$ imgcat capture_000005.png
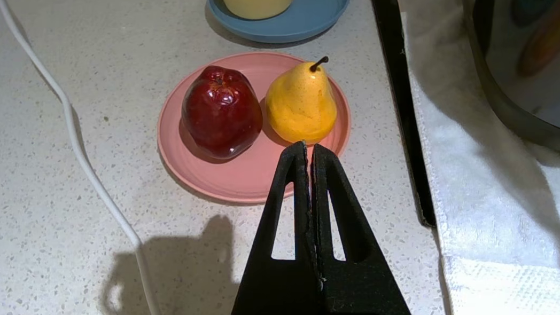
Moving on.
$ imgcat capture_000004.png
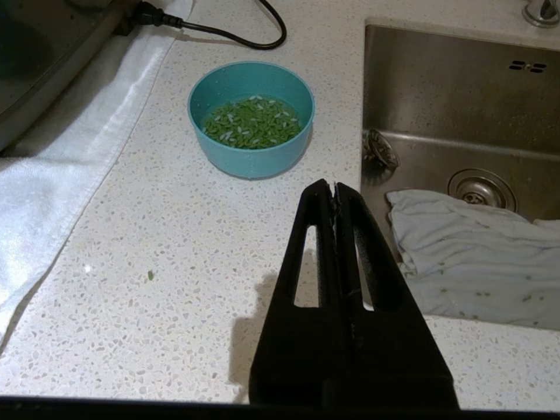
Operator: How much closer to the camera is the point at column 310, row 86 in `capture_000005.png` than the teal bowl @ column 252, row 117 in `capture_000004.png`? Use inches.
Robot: 2.2 inches.
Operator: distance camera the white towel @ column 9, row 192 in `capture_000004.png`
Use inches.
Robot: Approx. 12.6 inches.
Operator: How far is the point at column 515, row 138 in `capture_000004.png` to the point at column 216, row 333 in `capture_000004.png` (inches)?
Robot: Approx. 21.4 inches.
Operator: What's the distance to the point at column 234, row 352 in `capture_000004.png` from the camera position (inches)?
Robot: Approx. 10.5 inches.
